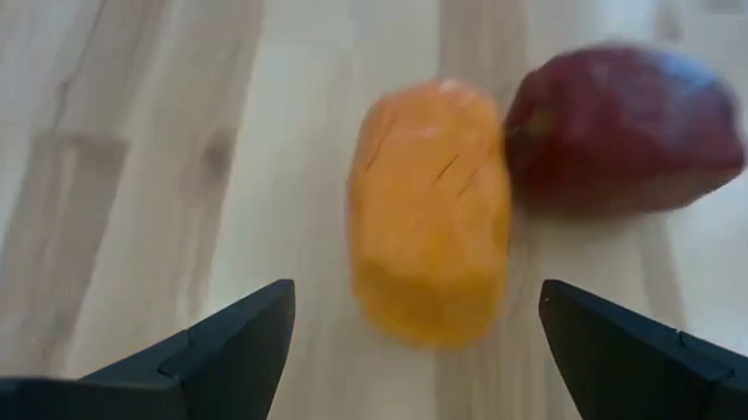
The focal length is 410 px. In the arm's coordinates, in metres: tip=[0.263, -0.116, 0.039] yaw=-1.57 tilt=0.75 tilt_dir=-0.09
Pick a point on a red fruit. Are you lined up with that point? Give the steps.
Red fruit: pixel (622, 124)
Going straight down, the gripper lands at: (422, 303)
Error right in the image ≈ 0.064 m
Error up in the image ≈ 0.054 m
Image right, in the arm's axes = (cos(yaw), sin(yaw)) = (cos(-1.57), sin(-1.57)) = (0.001, -1.000)
Image up, in the arm's axes = (-sin(yaw), cos(yaw)) = (1.000, 0.001)
Move = error right × image right + error up × image up = 0.064 × (0.001, -1.000) + 0.054 × (1.000, 0.001) = (0.054, -0.064) m
New position = tip + move = (0.263, -0.116) + (0.054, -0.064) = (0.317, -0.180) m
Distance to move = √(0.054² + (-0.064)²) = 0.084 m
Lined up (within 0.02 m)? 0.084 ≥ 0.02, so no
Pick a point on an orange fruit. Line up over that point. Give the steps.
Orange fruit: pixel (430, 211)
Going straight down, the gripper lands at: (422, 303)
Error right in the image ≈ 0.002 m
Error up in the image ≈ 0.025 m
Image right, in the arm's axes = (cos(yaw), sin(yaw)) = (cos(-1.57), sin(-1.57)) = (0.001, -1.000)
Image up, in the arm's axes = (-sin(yaw), cos(yaw)) = (1.000, 0.001)
Move = error right × image right + error up × image up = 0.002 × (0.001, -1.000) + 0.025 × (1.000, 0.001) = (0.025, -0.002) m
New position = tip + move = (0.263, -0.116) + (0.025, -0.002) = (0.288, -0.118) m
Distance to move = √(0.025² + (-0.002)²) = 0.025 m
Already lined up (within 0.02 m)? 0.025 ≥ 0.02, so no
